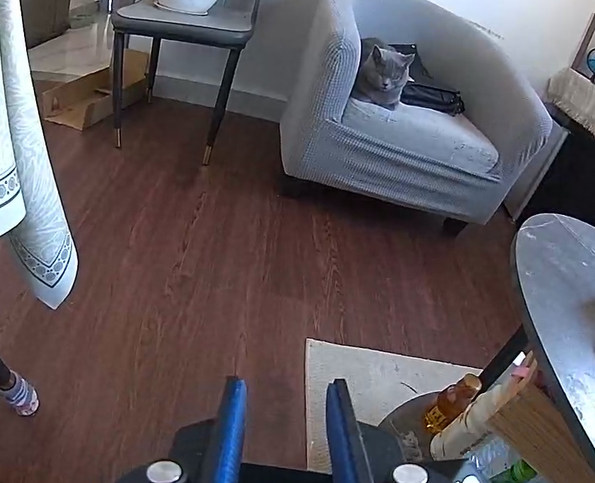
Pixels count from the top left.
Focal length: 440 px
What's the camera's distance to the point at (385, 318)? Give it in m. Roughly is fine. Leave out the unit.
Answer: 1.01
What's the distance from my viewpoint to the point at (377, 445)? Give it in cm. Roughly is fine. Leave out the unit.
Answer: 9
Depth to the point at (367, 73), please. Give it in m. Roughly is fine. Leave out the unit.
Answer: 1.01
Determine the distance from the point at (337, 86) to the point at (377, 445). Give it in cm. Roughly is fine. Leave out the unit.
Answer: 101
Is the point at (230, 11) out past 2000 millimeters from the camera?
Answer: No
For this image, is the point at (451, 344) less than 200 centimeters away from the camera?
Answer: Yes
